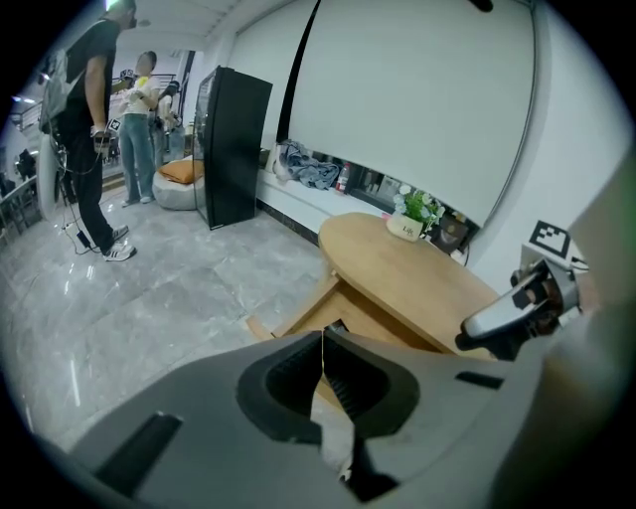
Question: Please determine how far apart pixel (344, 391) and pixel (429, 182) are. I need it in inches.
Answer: 38

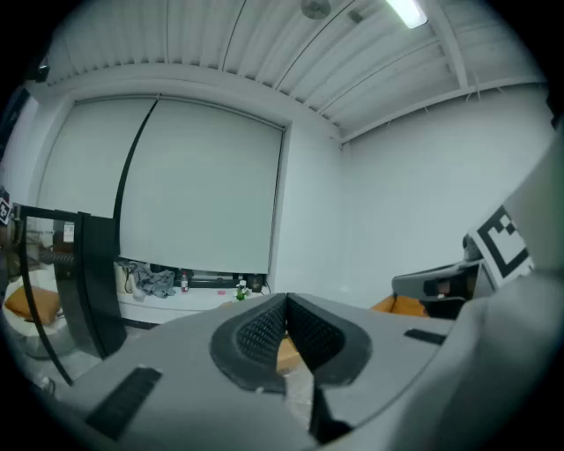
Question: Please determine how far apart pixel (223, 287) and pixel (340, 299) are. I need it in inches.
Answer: 64

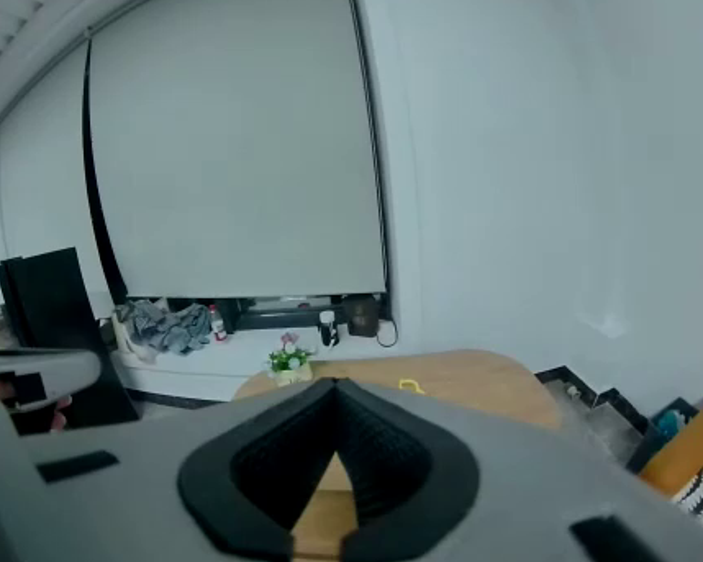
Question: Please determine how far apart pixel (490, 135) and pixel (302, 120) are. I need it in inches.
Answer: 31

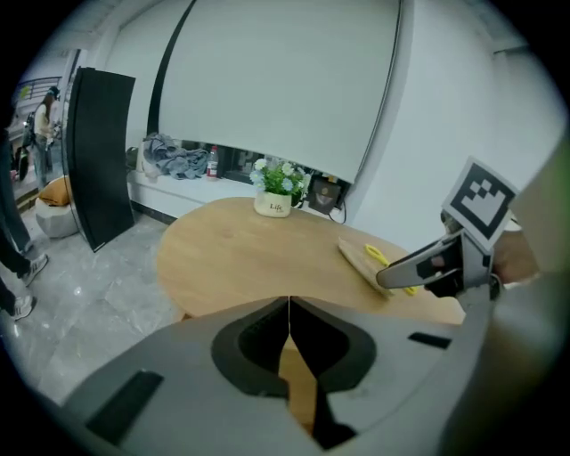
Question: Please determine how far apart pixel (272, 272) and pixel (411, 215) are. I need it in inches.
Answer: 33

